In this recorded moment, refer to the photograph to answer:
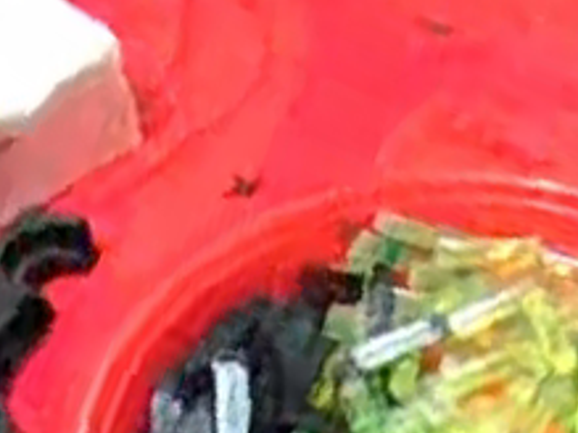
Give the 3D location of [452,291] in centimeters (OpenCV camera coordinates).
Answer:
(6.2, 2.9, 62.6)

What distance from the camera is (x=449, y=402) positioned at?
58.5 cm

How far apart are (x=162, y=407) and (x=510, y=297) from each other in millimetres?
135

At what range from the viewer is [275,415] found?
1.954 ft

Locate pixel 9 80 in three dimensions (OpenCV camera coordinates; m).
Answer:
(-0.117, -0.057, 0.700)

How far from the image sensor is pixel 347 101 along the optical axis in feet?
2.448

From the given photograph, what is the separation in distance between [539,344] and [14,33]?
0.272 meters

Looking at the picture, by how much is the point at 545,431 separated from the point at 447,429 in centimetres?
3.4

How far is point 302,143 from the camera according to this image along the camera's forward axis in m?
0.732

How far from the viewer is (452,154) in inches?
27.05

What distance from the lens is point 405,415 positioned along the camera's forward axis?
0.580 m

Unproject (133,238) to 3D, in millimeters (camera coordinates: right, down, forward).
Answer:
(-67, 10, 726)

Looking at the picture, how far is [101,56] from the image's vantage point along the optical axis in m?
0.698

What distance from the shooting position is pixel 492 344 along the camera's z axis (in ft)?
1.968

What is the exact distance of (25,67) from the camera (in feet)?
2.306
